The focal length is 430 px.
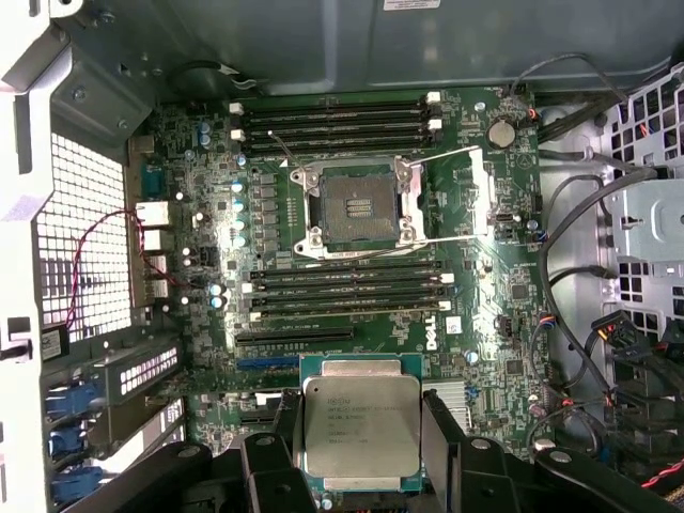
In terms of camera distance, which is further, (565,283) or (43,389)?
(565,283)

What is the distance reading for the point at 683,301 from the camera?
277 millimetres

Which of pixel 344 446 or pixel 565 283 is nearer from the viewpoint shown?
pixel 344 446

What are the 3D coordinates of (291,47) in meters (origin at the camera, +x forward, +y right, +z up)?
(0.268, -0.031, 0.138)

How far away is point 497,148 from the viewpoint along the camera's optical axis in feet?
1.078

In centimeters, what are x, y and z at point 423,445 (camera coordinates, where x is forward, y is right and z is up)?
(14.5, 2.9, -6.2)

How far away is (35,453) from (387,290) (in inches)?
9.09

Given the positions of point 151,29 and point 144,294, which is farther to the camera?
point 144,294

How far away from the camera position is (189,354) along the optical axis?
0.329 m

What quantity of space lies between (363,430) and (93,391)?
15.0 cm

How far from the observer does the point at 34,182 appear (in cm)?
19.3

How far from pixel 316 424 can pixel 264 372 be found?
0.180m

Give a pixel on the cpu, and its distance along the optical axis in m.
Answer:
[362,414], 0.153 m

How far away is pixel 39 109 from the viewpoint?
0.636ft

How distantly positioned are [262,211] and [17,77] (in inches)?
6.69

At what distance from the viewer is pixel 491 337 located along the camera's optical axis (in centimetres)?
33.0

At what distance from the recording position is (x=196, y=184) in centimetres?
33.0

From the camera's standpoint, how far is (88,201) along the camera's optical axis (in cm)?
24.8

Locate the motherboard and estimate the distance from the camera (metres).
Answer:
(485, 289), 0.330 metres
